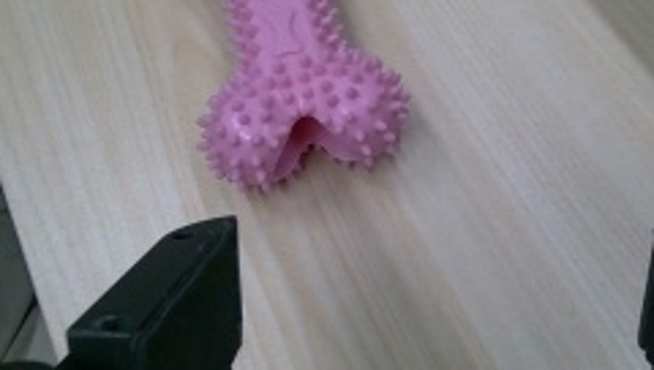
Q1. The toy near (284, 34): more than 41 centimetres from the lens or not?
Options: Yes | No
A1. No

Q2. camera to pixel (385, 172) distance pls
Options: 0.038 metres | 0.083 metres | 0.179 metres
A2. 0.179 metres

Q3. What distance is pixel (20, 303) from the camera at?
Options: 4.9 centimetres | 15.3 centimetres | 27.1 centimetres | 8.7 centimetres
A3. 27.1 centimetres

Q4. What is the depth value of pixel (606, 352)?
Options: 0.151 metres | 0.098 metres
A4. 0.151 metres

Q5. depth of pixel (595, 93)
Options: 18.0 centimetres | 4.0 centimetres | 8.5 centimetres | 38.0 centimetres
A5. 18.0 centimetres

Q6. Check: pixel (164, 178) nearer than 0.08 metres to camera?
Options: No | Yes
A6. No

